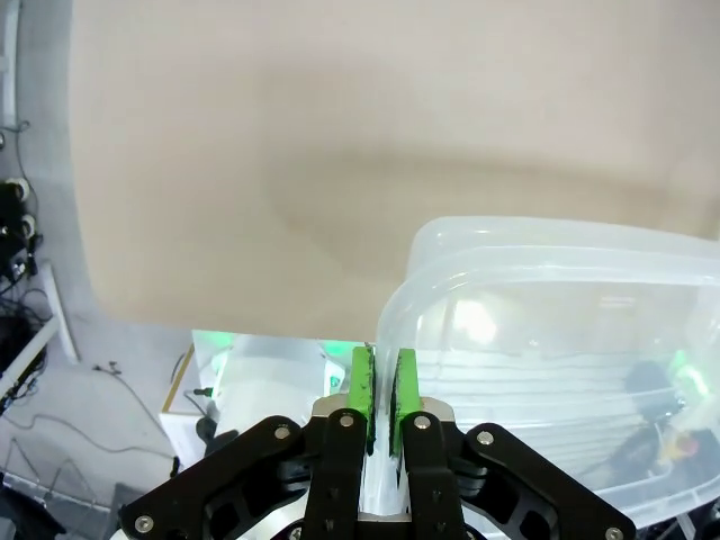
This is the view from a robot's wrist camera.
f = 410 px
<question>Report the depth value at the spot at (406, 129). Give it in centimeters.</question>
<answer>Approximately 29.1cm.</answer>
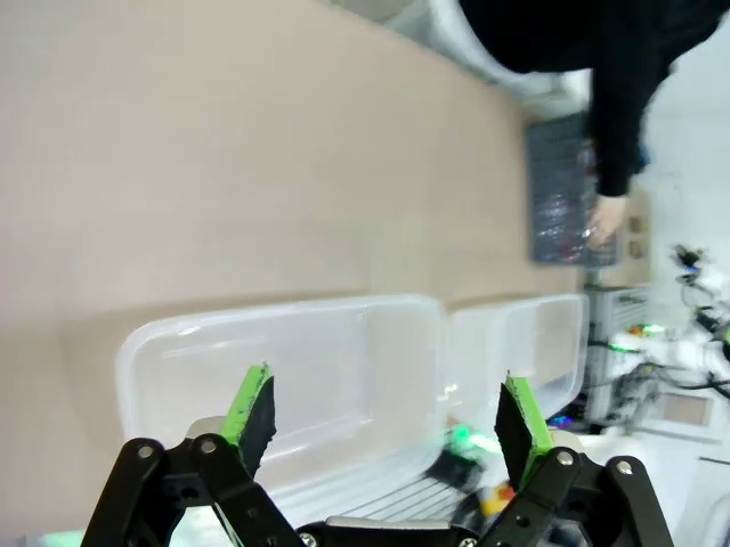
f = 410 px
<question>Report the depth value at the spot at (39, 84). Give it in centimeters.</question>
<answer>Approximately 25.7cm.</answer>
